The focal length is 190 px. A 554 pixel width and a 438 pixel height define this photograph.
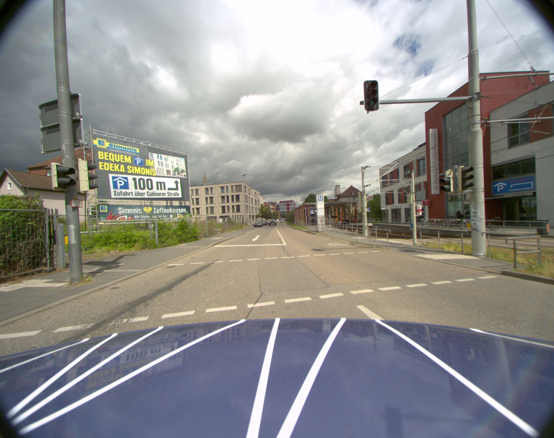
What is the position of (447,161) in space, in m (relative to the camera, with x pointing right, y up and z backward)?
(22.32, 7.87, -25.59)

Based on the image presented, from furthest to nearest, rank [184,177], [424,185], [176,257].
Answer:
[424,185], [184,177], [176,257]

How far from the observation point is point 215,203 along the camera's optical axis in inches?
2640

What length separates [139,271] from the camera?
21.9ft

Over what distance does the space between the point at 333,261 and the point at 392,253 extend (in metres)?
3.39

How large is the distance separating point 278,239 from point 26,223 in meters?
13.0

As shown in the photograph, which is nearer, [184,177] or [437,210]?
[184,177]

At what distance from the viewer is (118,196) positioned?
13.0m

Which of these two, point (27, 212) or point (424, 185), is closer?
point (27, 212)

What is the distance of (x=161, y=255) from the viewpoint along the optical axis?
9.81 meters

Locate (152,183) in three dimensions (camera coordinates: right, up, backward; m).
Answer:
(-9.40, 2.79, -14.52)

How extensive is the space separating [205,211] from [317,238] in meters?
59.2

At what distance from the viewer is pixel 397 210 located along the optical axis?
127 feet

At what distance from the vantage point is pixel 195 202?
225ft

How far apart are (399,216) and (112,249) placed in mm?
42907

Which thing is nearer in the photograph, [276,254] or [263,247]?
[276,254]

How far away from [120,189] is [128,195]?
562mm

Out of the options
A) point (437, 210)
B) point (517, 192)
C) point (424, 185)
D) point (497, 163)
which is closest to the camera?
point (517, 192)

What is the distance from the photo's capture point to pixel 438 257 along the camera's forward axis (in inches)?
308

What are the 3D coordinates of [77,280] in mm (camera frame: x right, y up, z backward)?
(-4997, -1478, -4847)

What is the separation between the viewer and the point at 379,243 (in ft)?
41.6

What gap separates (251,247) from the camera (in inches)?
474

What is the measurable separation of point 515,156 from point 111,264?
107 ft
